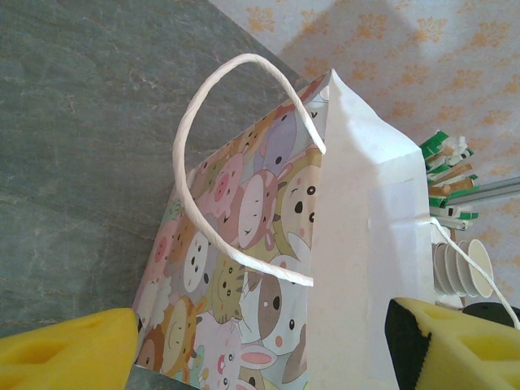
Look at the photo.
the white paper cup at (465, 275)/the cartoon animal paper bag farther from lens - the white paper cup
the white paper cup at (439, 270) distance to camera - 0.499 meters
